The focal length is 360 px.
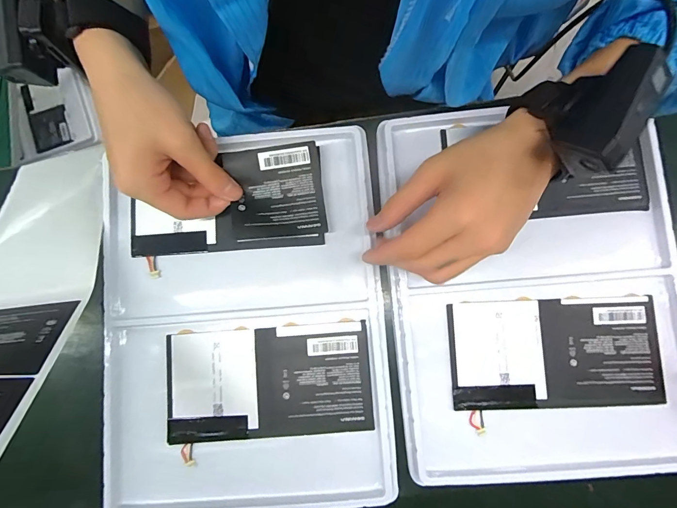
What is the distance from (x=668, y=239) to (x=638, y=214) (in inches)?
1.17

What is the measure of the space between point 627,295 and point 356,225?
0.246m

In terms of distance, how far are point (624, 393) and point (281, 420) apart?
293mm

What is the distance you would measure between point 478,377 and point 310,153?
242mm

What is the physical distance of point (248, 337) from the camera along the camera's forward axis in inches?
12.29

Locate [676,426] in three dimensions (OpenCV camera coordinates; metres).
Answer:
(0.282, 0.144, 0.299)

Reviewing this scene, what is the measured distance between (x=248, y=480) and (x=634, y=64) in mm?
393

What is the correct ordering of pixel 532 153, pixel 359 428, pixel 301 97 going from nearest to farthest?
pixel 532 153
pixel 359 428
pixel 301 97

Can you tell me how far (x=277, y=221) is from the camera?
30.8 centimetres

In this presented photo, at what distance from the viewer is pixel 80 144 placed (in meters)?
0.814

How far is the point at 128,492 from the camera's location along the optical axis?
29.4 cm

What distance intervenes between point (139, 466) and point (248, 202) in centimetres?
23.9

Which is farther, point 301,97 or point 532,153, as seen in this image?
point 301,97

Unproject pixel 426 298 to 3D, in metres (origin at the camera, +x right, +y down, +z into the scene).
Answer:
(0.078, 0.039, 0.317)

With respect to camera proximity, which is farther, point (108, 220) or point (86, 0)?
point (108, 220)

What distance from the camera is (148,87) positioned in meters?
0.258

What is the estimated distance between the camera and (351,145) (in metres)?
0.326

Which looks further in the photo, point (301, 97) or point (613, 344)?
point (301, 97)

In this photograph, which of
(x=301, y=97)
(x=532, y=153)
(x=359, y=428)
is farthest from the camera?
(x=301, y=97)

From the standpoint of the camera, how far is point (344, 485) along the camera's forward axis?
0.967 ft

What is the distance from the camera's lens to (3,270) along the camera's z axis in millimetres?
281

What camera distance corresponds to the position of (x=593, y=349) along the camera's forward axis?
12.02 inches

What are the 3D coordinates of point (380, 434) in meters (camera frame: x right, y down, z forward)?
(0.035, 0.150, 0.297)
